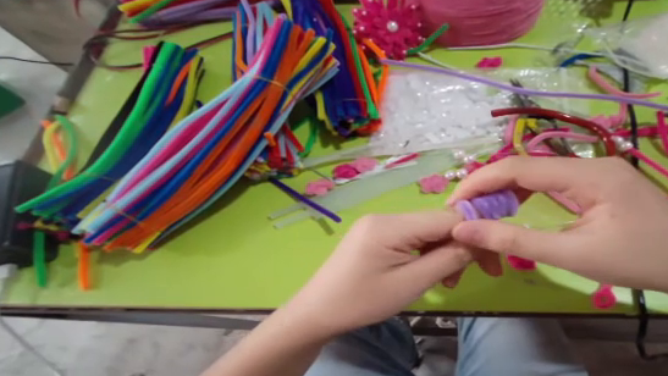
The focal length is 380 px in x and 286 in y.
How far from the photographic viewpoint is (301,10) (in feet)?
1.645

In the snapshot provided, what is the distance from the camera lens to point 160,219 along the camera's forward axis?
364 millimetres

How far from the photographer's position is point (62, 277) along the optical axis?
1.310ft

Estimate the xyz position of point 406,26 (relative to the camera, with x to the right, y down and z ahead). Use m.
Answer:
(0.087, -0.232, 0.466)

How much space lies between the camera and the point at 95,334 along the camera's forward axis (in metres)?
1.295

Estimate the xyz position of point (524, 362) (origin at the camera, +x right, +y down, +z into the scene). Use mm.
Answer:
(260, 315, 440)

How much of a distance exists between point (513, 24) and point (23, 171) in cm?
54.0

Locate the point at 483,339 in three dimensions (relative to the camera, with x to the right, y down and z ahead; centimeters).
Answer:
(21.9, 29.4, 49.1)

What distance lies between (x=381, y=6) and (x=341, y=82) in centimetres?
13.1

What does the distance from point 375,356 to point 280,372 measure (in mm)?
391

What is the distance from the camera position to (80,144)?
1.703ft

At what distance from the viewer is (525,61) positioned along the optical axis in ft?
1.395

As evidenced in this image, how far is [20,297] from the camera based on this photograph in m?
0.401

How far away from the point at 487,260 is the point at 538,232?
0.045 m

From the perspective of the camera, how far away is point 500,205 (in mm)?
177

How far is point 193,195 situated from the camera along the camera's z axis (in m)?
0.363
